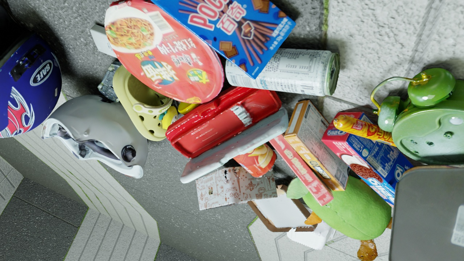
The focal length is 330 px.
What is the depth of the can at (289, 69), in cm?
45.2
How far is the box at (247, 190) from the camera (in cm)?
79.5
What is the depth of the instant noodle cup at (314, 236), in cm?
89.4
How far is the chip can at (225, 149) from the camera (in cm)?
63.9
